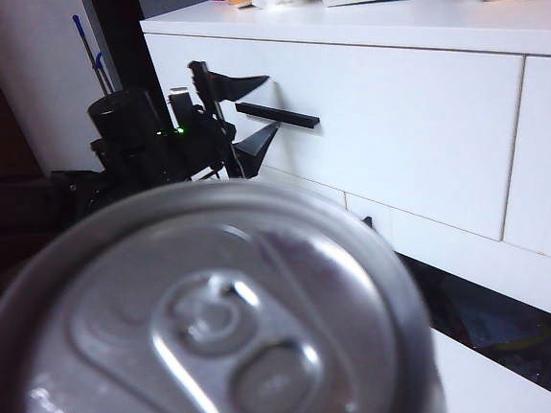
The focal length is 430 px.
lens-to-spot at pixel (19, 114) distance ... 1.970 m
estimated 3D distance, the spot at pixel (398, 35) to the spot at pixel (514, 392) ... 0.366 m
direct distance the spot at pixel (467, 262)–the spot at pixel (490, 331) ... 0.230 m
viewer distance to the spot at pixel (490, 331) ... 0.652 m
the spot at pixel (440, 24) or the spot at pixel (467, 262) farther away ... the spot at pixel (467, 262)
the spot at pixel (514, 392) camera depth ... 0.431 m
measured depth of the spot at pixel (114, 179) ... 0.445 m
the spot at pixel (398, 35) observed depth ... 0.410 m
